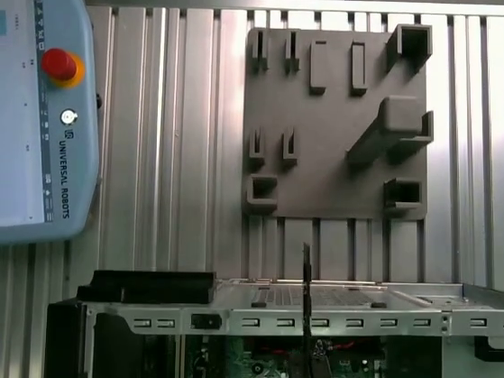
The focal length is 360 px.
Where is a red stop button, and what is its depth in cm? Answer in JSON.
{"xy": [59, 65], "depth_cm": 34.5}
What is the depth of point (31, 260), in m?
0.395
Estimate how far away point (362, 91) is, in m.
0.399
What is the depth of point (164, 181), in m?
0.403
